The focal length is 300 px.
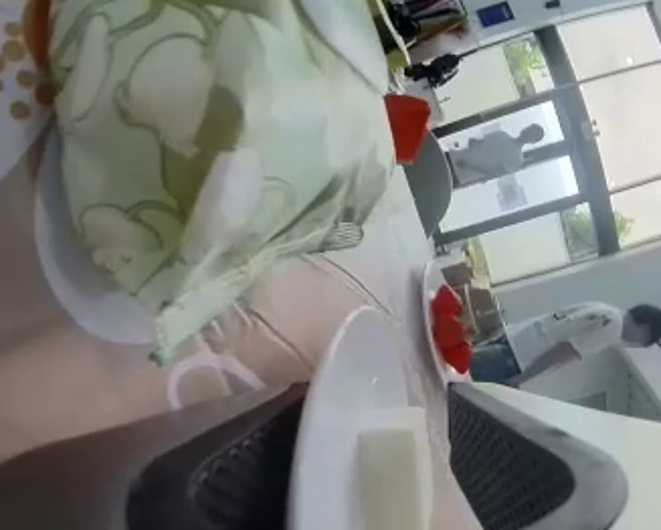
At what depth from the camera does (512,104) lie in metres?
3.236

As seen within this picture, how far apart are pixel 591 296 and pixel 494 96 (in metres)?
3.183

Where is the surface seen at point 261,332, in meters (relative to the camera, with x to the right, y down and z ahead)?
(-0.024, 0.024, 0.108)

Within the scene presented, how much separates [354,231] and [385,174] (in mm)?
27

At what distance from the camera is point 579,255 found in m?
3.500

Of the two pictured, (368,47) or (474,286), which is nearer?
(368,47)

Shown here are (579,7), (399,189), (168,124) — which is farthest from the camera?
(579,7)

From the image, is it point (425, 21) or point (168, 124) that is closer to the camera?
point (168, 124)

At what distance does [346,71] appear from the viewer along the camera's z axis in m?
0.058

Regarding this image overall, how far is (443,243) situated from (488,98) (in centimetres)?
216.1

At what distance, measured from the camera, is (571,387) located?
11.780 ft

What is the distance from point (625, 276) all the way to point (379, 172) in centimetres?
507.6

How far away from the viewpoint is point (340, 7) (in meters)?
0.052

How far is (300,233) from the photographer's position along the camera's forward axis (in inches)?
2.97

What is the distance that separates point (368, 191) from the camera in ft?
0.326

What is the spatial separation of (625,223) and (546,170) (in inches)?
55.59

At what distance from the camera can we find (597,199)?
123.29 inches

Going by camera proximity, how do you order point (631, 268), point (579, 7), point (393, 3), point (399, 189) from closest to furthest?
1. point (399, 189)
2. point (393, 3)
3. point (579, 7)
4. point (631, 268)

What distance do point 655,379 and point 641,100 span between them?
3.724 meters

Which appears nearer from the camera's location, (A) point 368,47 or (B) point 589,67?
(A) point 368,47

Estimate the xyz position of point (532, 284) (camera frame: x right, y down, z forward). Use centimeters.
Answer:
(280.7, 32.0, 371.4)

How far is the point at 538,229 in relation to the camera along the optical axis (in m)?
3.677

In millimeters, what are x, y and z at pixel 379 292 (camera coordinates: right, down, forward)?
(32, 19, 204)
